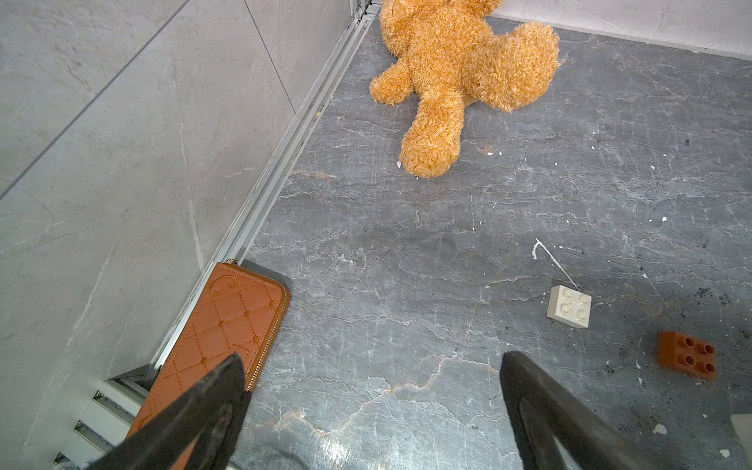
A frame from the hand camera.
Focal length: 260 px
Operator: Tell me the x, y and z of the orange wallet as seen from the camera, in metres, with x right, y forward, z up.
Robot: [-0.150, 0.299, -0.081]
